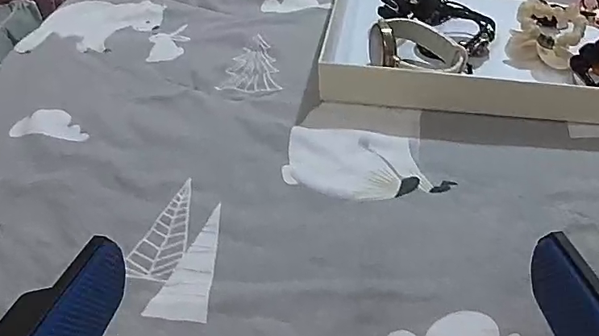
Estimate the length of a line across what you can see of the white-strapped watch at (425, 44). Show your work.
Physical size ≈ 7.7 cm
Endpoints: (370, 39), (464, 49)
Size in pixels = sqrt((464 - 370)^2 + (49 - 39)^2) = 95 px
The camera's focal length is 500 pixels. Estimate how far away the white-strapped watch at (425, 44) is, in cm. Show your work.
Distance = focal length * physical size / size in pixels = 500 * 7.7 / 95 = 40.5 cm
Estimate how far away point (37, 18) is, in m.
1.287
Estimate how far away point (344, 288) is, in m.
0.248
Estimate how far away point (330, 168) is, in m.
0.319
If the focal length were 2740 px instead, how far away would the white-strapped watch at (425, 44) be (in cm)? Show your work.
Distance = focal length * physical size / size in pixels = 2740 * 7.7 / 95 = 222.1 cm
